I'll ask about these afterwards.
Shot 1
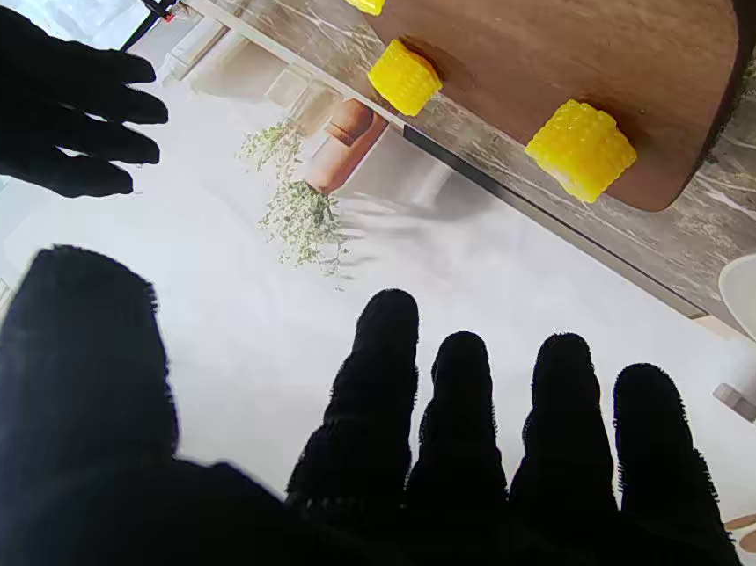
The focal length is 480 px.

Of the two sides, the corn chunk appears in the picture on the right.
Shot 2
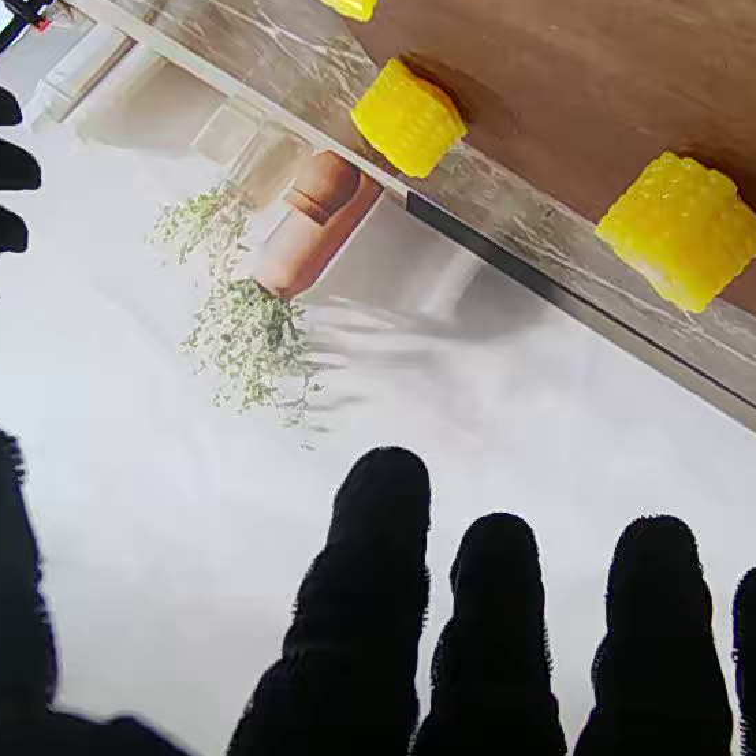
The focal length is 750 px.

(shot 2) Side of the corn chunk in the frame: right.
